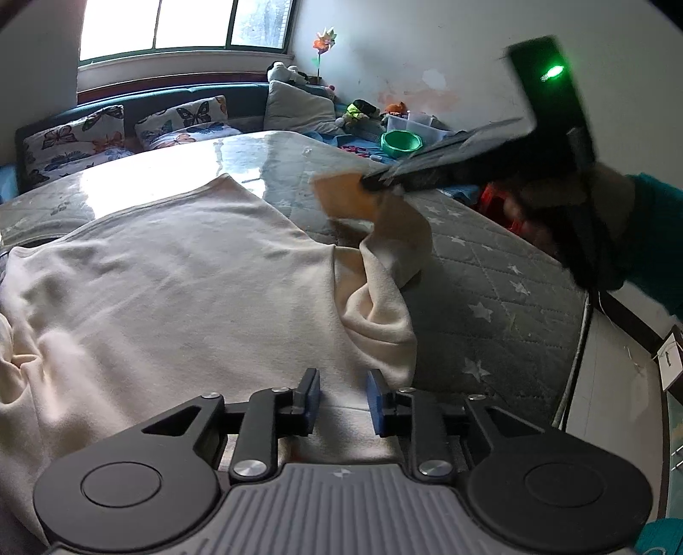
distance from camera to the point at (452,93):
68in.
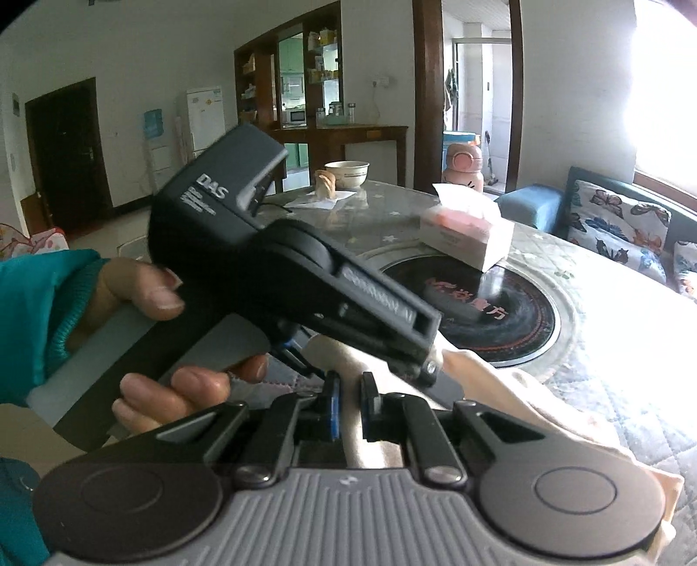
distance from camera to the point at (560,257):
18in.
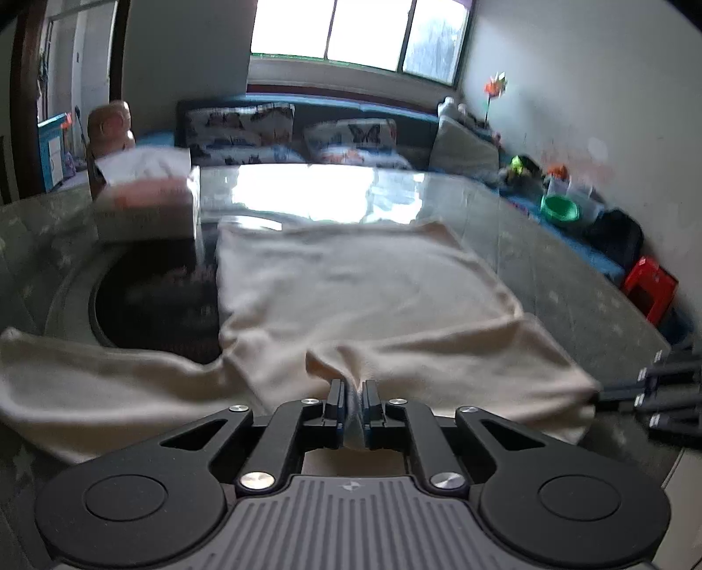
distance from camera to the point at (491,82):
76in.
